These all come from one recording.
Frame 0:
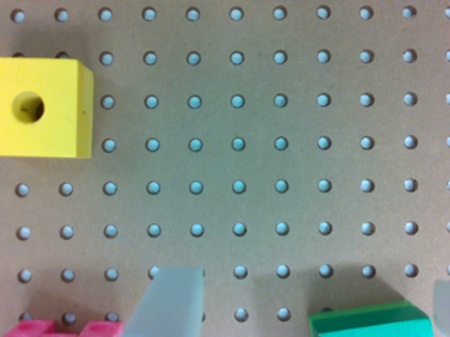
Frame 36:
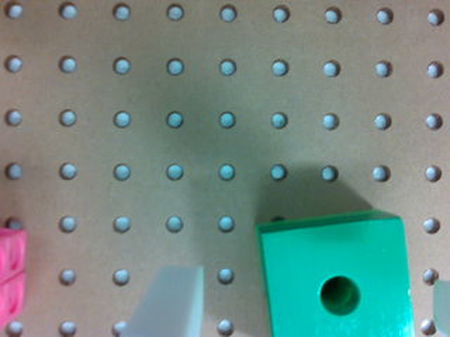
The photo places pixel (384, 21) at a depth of 21.2 centimeters.
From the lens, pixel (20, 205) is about 20.7 centimeters away.
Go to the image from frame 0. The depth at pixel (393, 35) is 25.5 centimeters.
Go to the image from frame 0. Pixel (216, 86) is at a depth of 25.4 centimeters.
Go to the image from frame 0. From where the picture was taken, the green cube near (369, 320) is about 23.6 centimeters away.
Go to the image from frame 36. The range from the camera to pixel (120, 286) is 21.0 centimeters.
